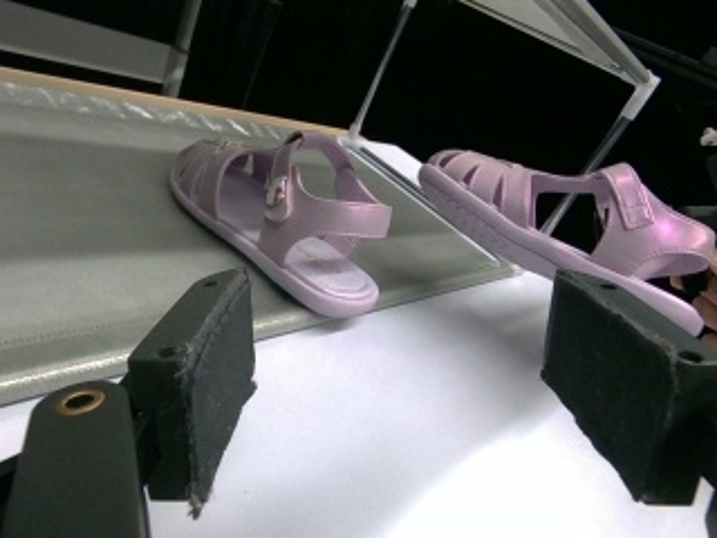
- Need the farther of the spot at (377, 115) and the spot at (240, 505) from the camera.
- the spot at (377, 115)
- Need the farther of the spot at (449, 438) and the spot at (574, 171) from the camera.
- the spot at (574, 171)
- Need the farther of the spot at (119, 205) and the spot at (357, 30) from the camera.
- the spot at (357, 30)
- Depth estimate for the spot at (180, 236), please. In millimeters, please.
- 275 mm
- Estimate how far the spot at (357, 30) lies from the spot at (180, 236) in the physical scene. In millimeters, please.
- 1499 mm
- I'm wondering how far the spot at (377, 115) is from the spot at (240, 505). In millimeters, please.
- 1619 mm
